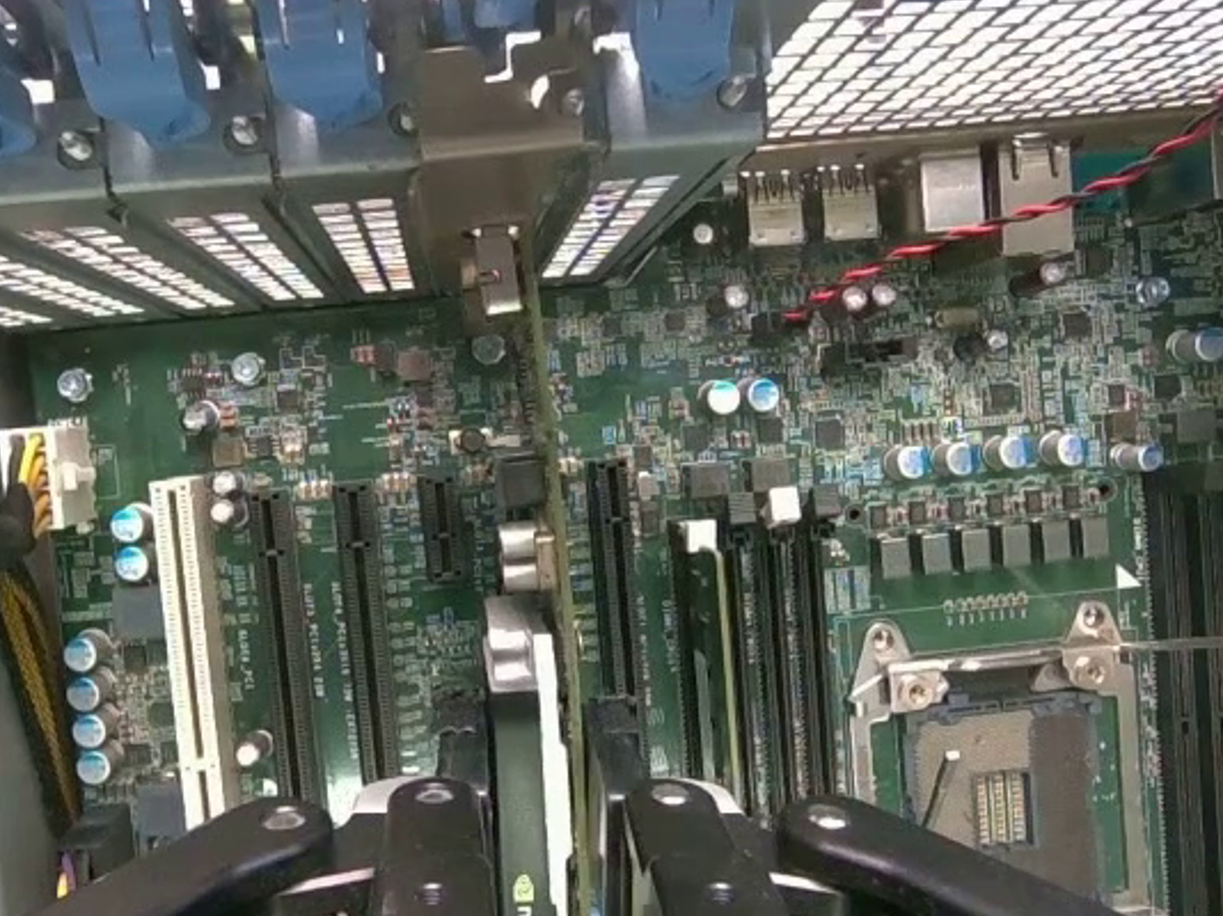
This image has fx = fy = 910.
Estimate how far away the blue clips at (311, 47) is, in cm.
9.9
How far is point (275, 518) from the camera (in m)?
0.217
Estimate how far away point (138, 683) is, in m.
0.220
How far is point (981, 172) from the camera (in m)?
0.202
